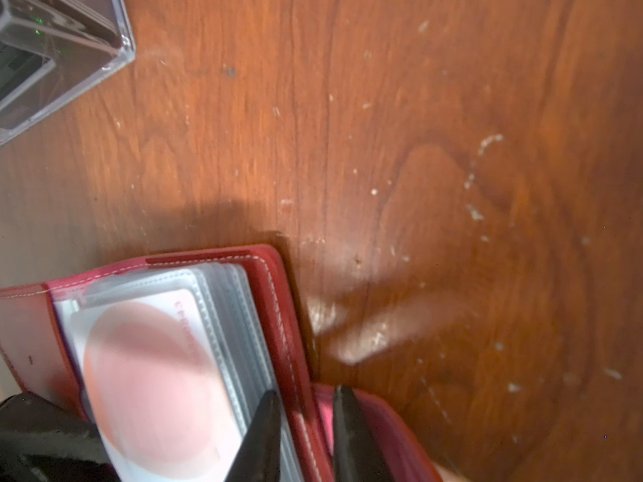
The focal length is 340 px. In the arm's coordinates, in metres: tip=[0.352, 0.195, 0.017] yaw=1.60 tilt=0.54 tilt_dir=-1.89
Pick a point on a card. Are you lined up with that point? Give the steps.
Card: pixel (155, 389)
Spot straight below the gripper: (304, 405)
Error right in the picture ≈ -0.040 m
Error up in the picture ≈ 0.001 m
Picture right, in the arm's axes = (cos(yaw), sin(yaw)) = (cos(1.60), sin(1.60)) = (-0.029, 1.000)
Picture up, in the arm's axes = (-sin(yaw), cos(yaw)) = (-1.000, -0.029)
Move = error right * picture right + error up * picture up = -0.040 * (-0.029, 1.000) + 0.001 * (-1.000, -0.029) = (0.000, -0.040) m
New position = tip + move = (0.352, 0.195) + (0.000, -0.040) = (0.352, 0.155) m
Distance to move = sqrt(0.000^2 + (-0.040)^2) = 0.040 m
Lined up (within 0.02 m)? 0.040 >= 0.02, so no
